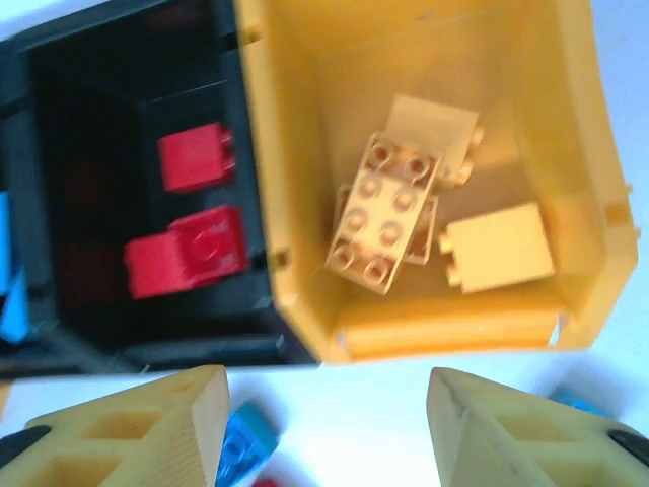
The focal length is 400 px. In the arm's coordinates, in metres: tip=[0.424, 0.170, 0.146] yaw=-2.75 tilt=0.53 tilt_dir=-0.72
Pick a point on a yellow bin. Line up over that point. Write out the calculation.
Yellow bin: pixel (583, 203)
Going straight down, the gripper lands at: (377, 318)
Offset right in the picture ≈ 0.074 m
Offset up in the picture ≈ 0.048 m
Picture right, in the arm's axes = (cos(yaw), sin(yaw)) = (cos(-2.75), sin(-2.75)) = (-0.924, -0.382)
Picture up, in the arm's axes = (-sin(yaw), cos(yaw)) = (0.382, -0.924)
Move = offset right * picture right + offset up * picture up = 0.074 * (-0.924, -0.382) + 0.048 * (0.382, -0.924) = (-0.050, -0.073) m
Goal = tip + move = (0.424, 0.170) + (-0.050, -0.073) = (0.374, 0.097) m
Length of the move = sqrt((-0.050)^2 + (-0.073)^2) = 0.088 m
Lined up to begin with (within 0.02 m)? 0.088 >= 0.02, so no
